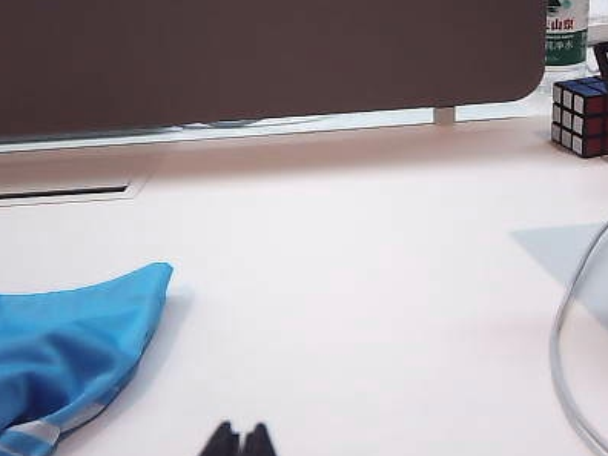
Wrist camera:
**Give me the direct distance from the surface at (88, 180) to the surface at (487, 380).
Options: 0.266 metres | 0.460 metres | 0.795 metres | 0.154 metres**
0.460 metres

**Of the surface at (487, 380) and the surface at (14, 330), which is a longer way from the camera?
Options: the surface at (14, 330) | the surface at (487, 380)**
the surface at (14, 330)

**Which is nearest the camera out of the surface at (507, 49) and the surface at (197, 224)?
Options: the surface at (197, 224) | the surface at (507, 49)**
the surface at (197, 224)

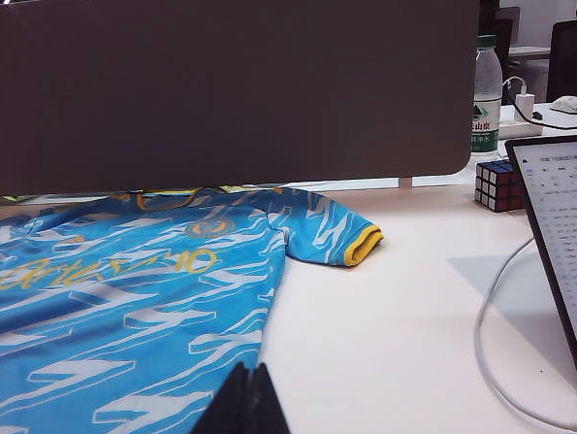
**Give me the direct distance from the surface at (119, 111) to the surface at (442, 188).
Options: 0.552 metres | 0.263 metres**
0.552 metres

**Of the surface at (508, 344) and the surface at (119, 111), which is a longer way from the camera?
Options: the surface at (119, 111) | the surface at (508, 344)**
the surface at (119, 111)

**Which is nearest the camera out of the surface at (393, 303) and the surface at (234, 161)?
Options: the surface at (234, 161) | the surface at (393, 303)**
the surface at (393, 303)

